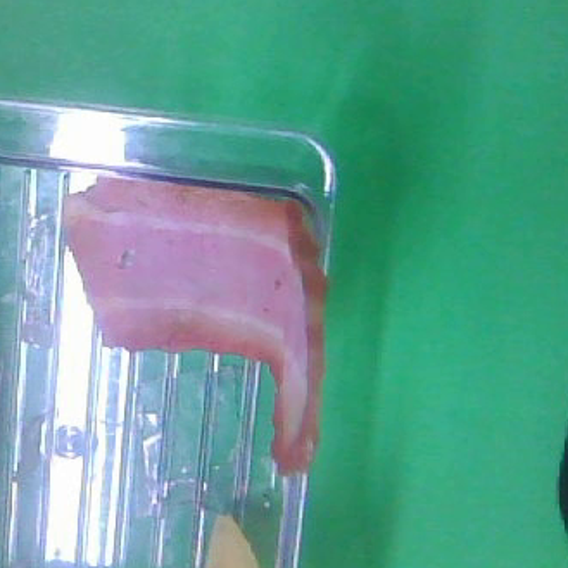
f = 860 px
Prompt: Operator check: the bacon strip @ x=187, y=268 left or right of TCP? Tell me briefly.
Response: Looks like left.

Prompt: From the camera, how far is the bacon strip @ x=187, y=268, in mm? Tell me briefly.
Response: It's 217 millimeters away.

